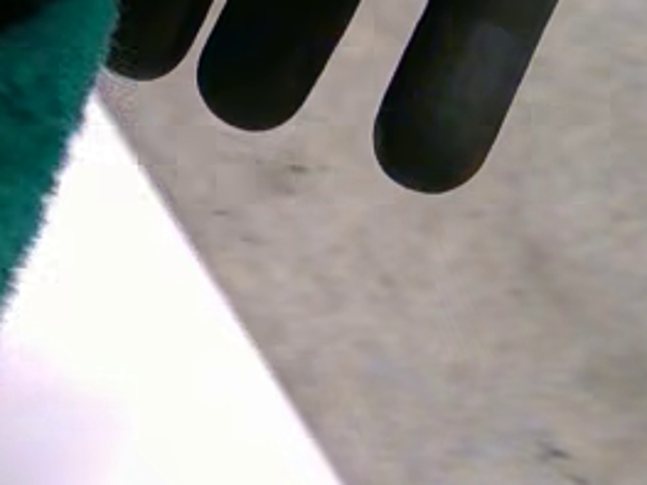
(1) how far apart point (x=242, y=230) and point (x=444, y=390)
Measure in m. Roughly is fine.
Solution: Approximately 0.14 meters.
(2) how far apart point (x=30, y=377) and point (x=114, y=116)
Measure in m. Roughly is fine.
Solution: Approximately 0.27 meters.
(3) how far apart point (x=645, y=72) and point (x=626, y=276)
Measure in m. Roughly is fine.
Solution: Approximately 0.10 meters.
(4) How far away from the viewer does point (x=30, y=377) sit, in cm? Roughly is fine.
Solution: It's 36 centimeters away.
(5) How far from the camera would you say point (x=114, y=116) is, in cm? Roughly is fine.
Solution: The camera is 59 centimeters from point (x=114, y=116).
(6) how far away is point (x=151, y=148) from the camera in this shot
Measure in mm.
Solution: Roughly 586 millimeters.
